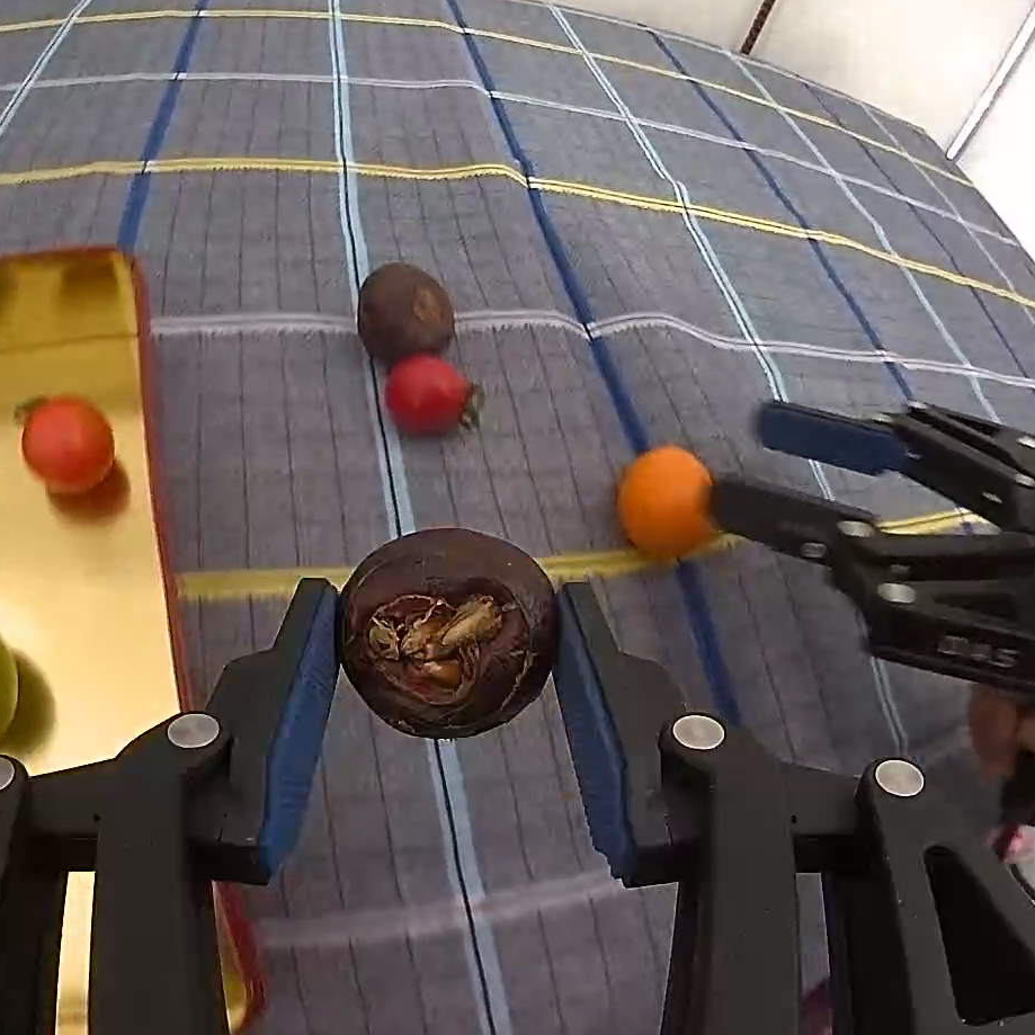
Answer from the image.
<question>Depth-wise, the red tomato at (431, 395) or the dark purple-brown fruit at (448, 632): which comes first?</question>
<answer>That's the dark purple-brown fruit.</answer>
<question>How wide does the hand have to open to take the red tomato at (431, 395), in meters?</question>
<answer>0.031 m or so.</answer>
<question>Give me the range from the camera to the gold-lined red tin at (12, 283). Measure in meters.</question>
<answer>It's 0.206 m away.</answer>
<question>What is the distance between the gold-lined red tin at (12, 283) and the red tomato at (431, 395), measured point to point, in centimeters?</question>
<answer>Around 15.6 cm, point to point.</answer>
